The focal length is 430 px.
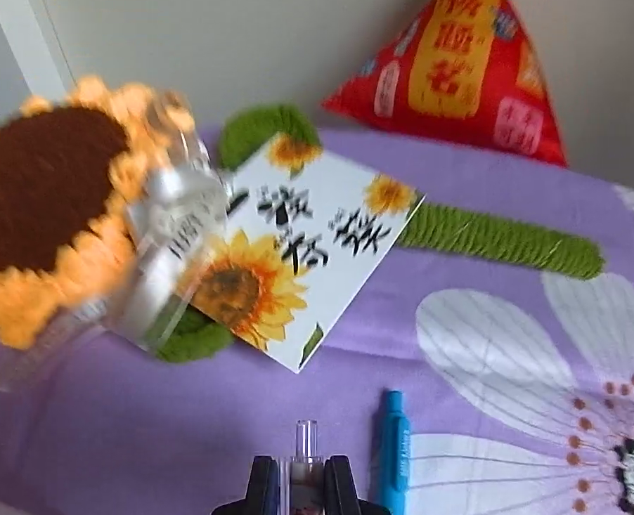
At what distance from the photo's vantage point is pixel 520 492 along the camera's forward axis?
0.465 ft

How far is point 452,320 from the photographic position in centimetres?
19.5

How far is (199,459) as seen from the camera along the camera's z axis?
0.158 metres

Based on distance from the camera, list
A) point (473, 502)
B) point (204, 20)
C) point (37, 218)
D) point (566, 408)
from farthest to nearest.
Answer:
1. point (204, 20)
2. point (37, 218)
3. point (566, 408)
4. point (473, 502)

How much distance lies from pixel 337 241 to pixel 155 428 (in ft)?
0.380

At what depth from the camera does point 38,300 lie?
7.03 inches

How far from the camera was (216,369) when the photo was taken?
0.184 metres

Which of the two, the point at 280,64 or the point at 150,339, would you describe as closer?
the point at 150,339

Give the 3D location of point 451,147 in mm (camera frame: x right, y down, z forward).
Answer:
(92, -79, 287)

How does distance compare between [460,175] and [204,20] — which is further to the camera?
[204,20]

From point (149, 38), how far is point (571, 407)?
558mm

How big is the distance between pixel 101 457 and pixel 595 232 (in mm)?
302

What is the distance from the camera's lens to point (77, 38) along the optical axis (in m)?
0.465

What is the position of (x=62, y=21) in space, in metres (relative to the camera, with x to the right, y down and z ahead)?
(-0.322, -0.339, 0.444)

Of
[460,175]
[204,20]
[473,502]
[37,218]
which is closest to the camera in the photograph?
[473,502]

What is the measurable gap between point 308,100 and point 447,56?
0.226 metres

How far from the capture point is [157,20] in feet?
1.465

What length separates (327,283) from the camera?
18.4cm

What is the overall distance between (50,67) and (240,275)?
533 millimetres

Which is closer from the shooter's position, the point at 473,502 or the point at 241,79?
the point at 473,502

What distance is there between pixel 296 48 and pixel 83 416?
1.424 ft

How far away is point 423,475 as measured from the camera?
15.0 centimetres

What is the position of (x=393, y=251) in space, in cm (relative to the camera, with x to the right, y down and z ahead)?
(4.0, -0.4, 22.5)
